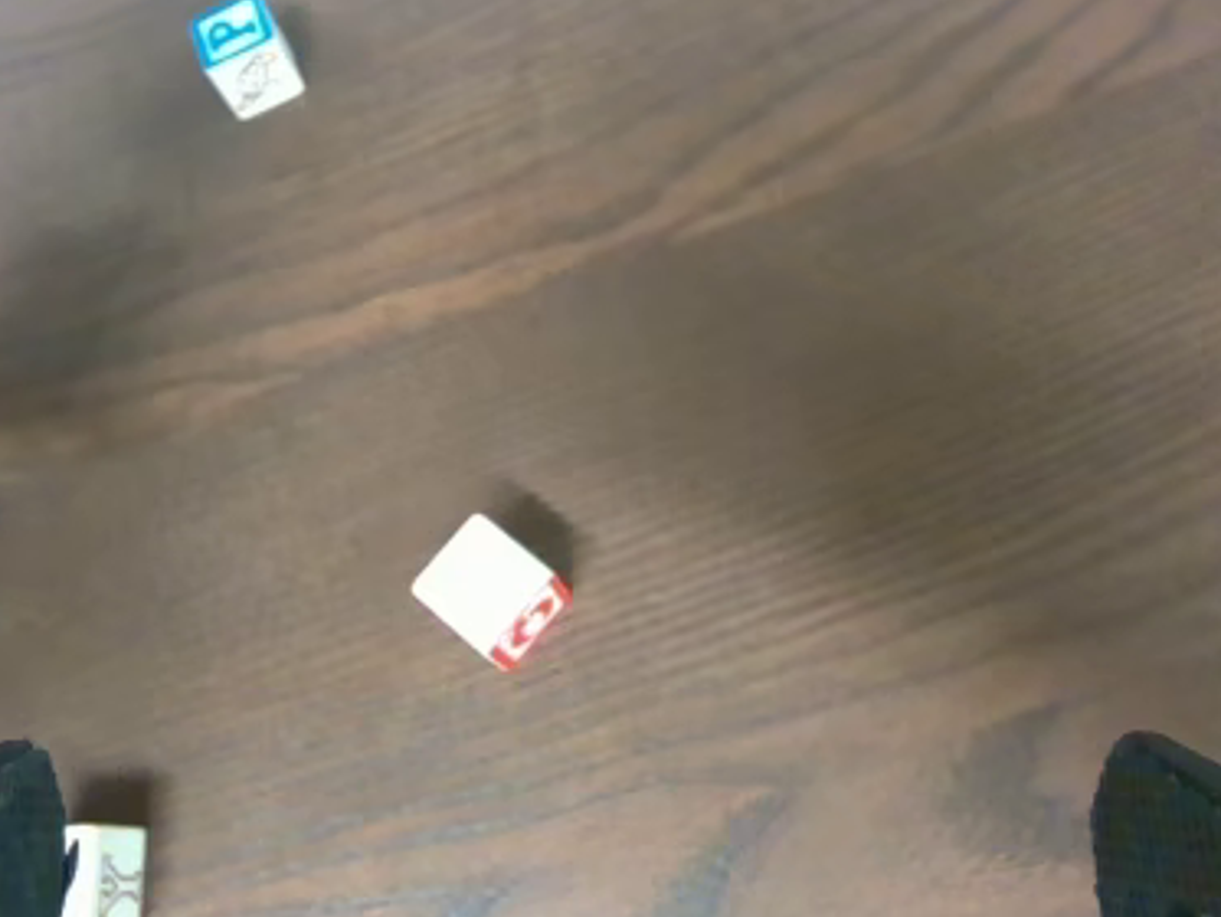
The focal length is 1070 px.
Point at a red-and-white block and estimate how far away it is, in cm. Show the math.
Location: (489, 587)
Edges: (443, 551), (541, 633)
Span in the image = sqrt((541 - 443)^2 + (633 - 551)^2) = 128 px
Real span ≈ 3.7 cm
Depth = focal length * real span / span in the image = 1070 * 3.7 / 128 = 30.9 cm
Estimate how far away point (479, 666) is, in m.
0.322
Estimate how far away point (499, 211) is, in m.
0.385
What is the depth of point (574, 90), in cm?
40.1
